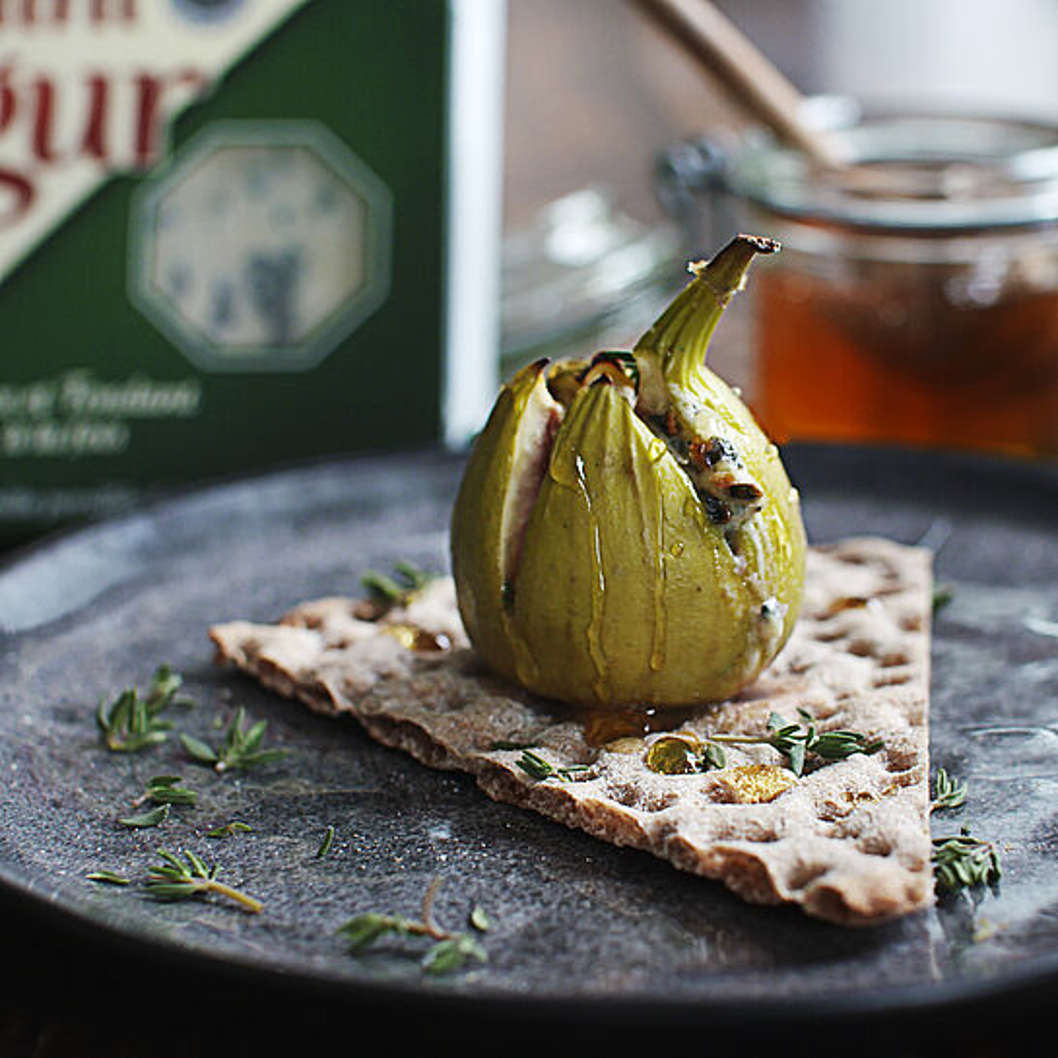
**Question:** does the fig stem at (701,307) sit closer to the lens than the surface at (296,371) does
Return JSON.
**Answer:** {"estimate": true}

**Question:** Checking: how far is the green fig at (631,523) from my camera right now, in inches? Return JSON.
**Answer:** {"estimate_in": 12.5}

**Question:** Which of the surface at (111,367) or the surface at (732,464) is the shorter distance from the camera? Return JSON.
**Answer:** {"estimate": "surface at (732,464)"}

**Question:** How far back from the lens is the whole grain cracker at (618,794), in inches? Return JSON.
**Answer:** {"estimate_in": 12.0}

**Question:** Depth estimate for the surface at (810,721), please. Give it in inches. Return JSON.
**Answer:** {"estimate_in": 12.7}

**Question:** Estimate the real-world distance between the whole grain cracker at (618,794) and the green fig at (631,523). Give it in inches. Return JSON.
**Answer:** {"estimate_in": 1.4}

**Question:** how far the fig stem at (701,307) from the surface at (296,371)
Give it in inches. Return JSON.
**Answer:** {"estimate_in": 5.9}

